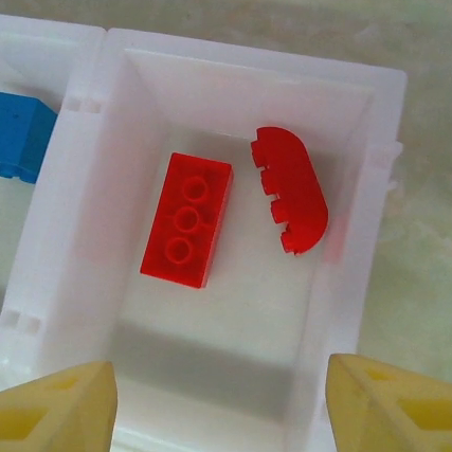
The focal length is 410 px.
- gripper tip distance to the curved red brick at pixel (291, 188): 11.7 centimeters
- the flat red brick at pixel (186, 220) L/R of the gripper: left
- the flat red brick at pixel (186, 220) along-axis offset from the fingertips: 12.0 centimeters
